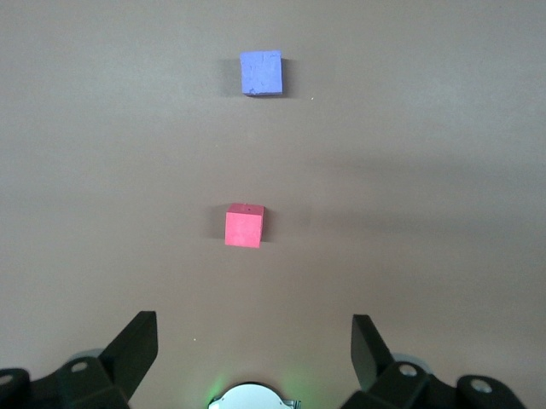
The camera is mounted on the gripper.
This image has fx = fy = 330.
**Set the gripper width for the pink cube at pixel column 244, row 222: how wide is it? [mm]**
The real-world width of the pink cube at pixel column 244, row 222 is close to 61 millimeters.

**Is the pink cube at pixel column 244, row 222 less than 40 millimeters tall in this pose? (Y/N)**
N

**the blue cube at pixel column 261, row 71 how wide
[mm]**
The blue cube at pixel column 261, row 71 is approximately 59 millimeters in width.

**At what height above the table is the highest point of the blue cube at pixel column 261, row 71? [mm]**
Measured up from the table, the highest point of the blue cube at pixel column 261, row 71 is at 58 millimeters.

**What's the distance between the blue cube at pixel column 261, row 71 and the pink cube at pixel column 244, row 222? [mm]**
A string stretched from the blue cube at pixel column 261, row 71 to the pink cube at pixel column 244, row 222 would measure 242 millimeters.

